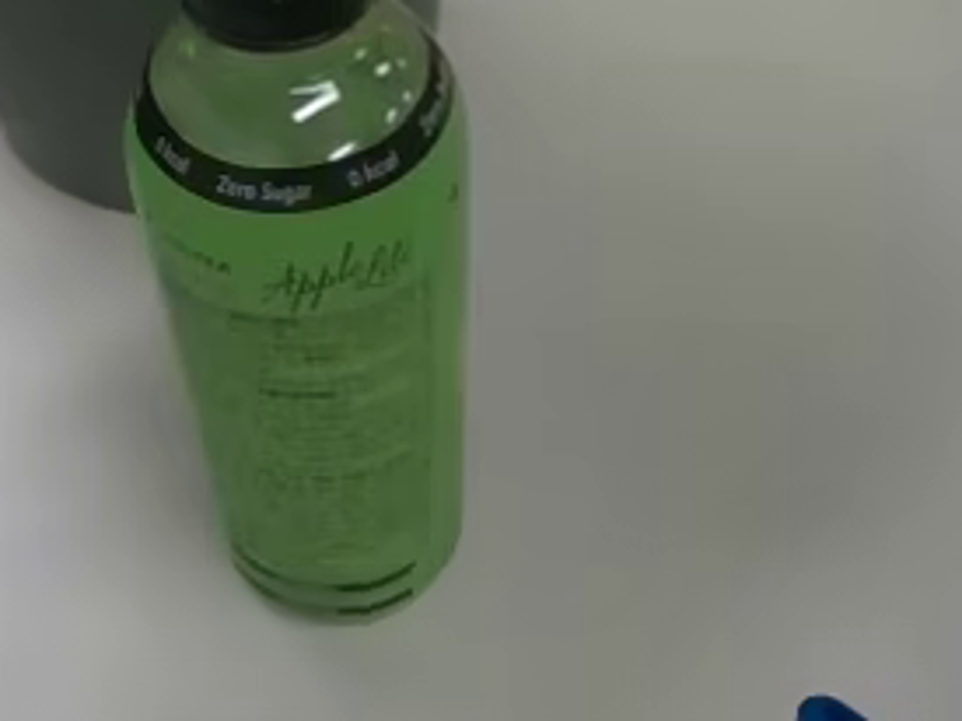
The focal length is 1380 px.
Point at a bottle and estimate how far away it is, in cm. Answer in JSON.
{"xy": [295, 176], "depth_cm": 22.4}
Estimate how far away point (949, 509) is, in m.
0.36
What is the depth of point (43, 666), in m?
0.35
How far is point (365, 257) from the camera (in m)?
0.23
